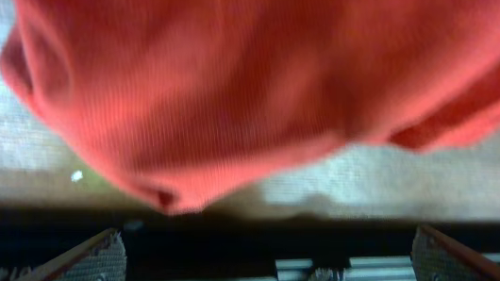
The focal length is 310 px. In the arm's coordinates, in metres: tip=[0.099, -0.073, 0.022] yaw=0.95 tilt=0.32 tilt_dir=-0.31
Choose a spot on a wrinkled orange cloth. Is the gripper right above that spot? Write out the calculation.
Wrinkled orange cloth: pixel (206, 73)
Where the gripper would land: (259, 150)
Error right in the image ~ -0.013 m
Error up in the image ~ 0.052 m
Image right, in the arm's axes = (cos(yaw), sin(yaw)) = (cos(0.95), sin(0.95)) = (0.582, 0.813)
Image up, in the arm's axes = (-sin(yaw), cos(yaw)) = (-0.813, 0.582)
Move = error right * image right + error up * image up = -0.013 * (0.582, 0.813) + 0.052 * (-0.813, 0.582) = (-0.050, 0.020) m
Goal = tip + move = (0.099, -0.073) + (-0.050, 0.020) = (0.049, -0.053) m
Length of the move = sqrt((-0.050)**2 + 0.020**2) = 0.054 m
Lined up (within 0.02 m)? 0.054 >= 0.02, so no
